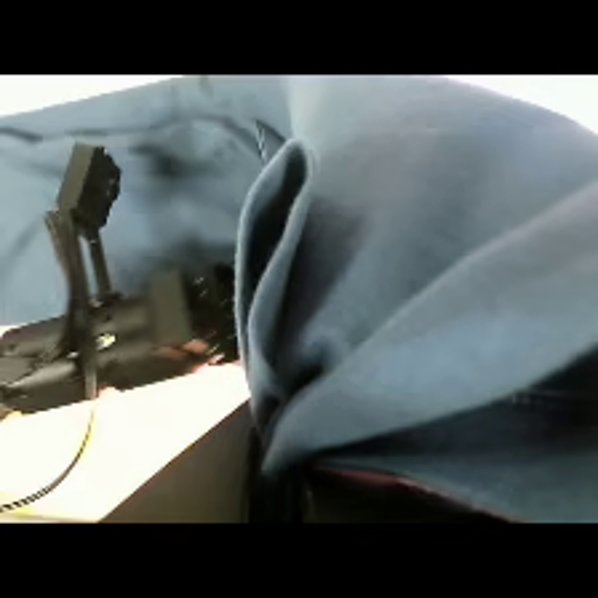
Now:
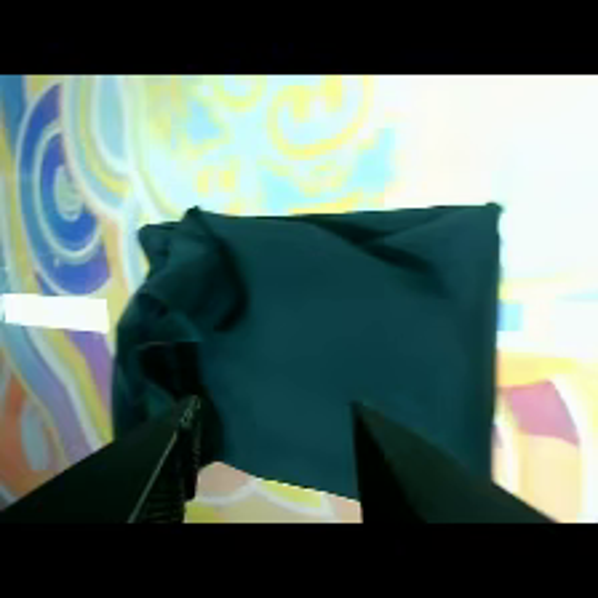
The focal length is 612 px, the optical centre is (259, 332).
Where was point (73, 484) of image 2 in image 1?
on the gripper
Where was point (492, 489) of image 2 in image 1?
on the gripper
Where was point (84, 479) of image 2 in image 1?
on the gripper
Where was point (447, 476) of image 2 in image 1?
on the gripper
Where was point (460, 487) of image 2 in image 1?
on the gripper
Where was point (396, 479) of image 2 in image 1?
on the gripper
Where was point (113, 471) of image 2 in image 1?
on the gripper
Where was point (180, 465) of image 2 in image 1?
on the gripper
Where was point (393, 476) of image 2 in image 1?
on the gripper
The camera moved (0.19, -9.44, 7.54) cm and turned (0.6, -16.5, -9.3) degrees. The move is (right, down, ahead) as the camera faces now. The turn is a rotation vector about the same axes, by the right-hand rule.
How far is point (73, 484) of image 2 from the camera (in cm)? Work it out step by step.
Same point in image 1: it moves with the camera, so can't triangulate
Estimated depth: about 11.1 cm
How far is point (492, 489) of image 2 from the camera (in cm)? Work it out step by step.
Same point in image 1: it moves with the camera, so can't triangulate
Estimated depth: about 11.0 cm
